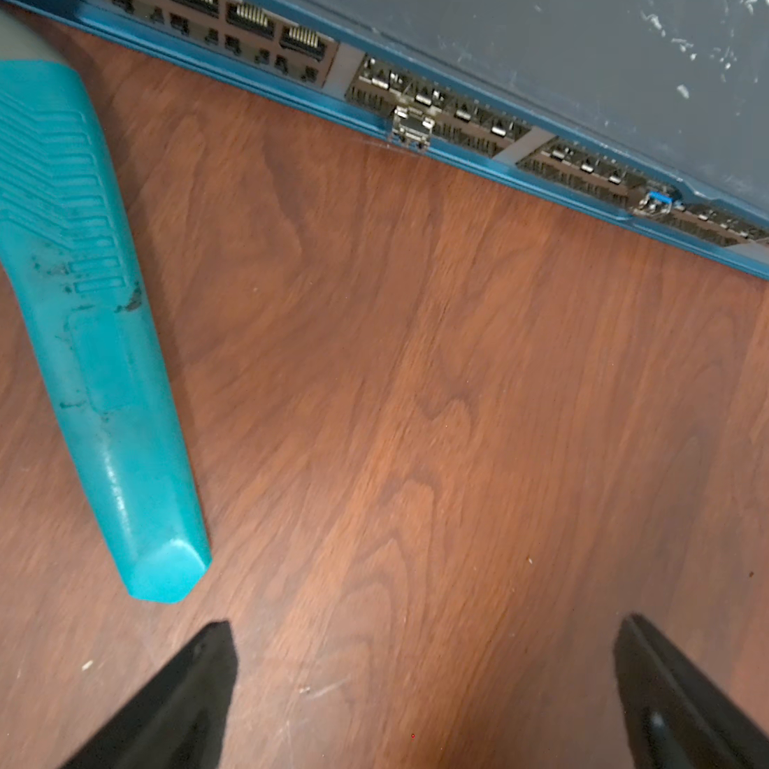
Ignoring left-right and up-down, how far ahead of the fingers along the approach axis is the teal utility knife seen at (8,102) in mm? 68 mm
vertical distance from gripper axis to the teal utility knife (gripper frame) in mm? 90 mm up
To grab the teal utility knife, do I steer left or right? Left
